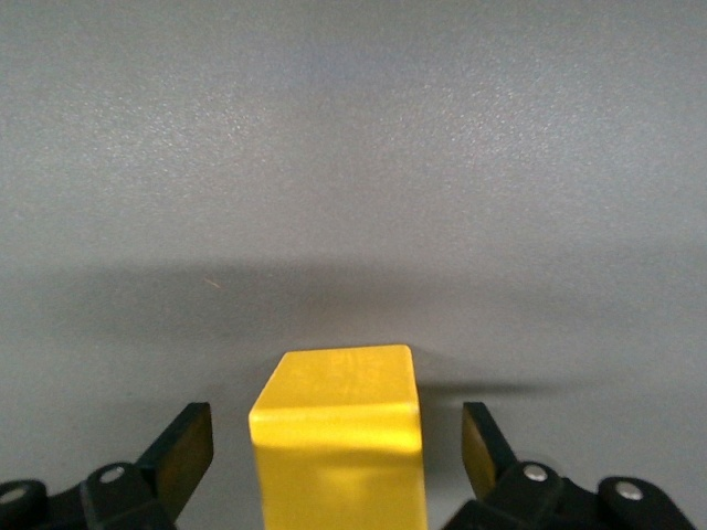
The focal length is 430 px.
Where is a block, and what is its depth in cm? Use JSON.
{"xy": [335, 416], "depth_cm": 11.5}
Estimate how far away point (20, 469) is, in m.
0.180
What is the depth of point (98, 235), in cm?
16.5
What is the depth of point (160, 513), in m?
0.087
